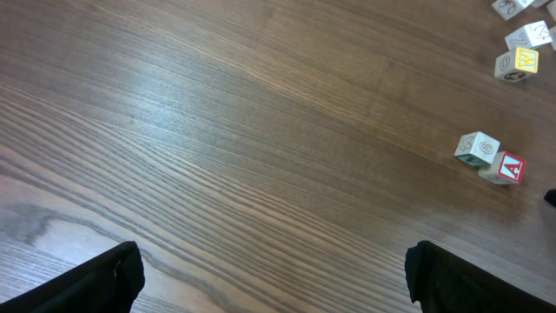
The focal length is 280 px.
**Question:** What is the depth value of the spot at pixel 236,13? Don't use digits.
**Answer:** Fourteen inches.

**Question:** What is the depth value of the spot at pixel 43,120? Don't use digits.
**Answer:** Thirteen inches.

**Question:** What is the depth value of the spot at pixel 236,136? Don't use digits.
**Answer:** Thirteen inches.

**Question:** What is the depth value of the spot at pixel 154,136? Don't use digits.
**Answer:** Thirteen inches.

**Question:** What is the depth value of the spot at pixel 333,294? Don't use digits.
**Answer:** Thirteen inches.

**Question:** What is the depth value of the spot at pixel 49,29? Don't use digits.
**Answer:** Thirteen inches.

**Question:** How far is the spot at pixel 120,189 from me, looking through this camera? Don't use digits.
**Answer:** Twelve inches.

